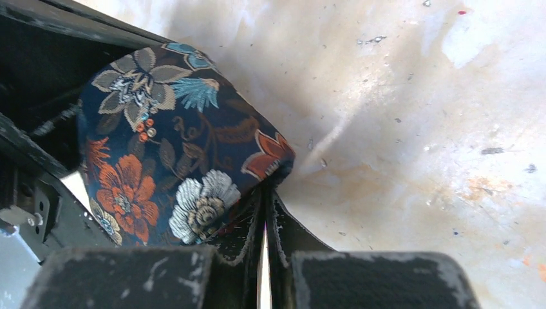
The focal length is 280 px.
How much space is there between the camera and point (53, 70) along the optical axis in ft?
0.325

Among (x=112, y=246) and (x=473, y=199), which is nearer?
(x=473, y=199)

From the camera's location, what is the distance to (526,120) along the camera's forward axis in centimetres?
9.6

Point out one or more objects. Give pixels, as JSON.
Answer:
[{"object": "floral tie", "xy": [174, 148]}]

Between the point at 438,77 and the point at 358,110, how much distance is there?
0.104ft

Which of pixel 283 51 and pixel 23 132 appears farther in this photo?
pixel 283 51

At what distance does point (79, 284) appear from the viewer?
0.031 m

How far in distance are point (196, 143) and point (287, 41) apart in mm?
69

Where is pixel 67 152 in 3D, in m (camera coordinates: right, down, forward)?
(-0.084, -0.002, 0.112)

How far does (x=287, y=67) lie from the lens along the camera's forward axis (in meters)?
0.130

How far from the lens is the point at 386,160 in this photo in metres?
0.120

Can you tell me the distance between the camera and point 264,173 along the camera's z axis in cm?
9.1

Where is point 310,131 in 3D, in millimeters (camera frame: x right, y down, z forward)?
(18, -12, 133)

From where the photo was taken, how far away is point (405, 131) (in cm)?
11.4

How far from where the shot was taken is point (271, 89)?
0.447 feet

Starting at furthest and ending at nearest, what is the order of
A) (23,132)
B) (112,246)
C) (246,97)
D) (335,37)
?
1. (112,246)
2. (246,97)
3. (335,37)
4. (23,132)

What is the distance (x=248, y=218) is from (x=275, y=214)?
0.037 feet

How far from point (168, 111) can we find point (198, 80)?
1.7 centimetres
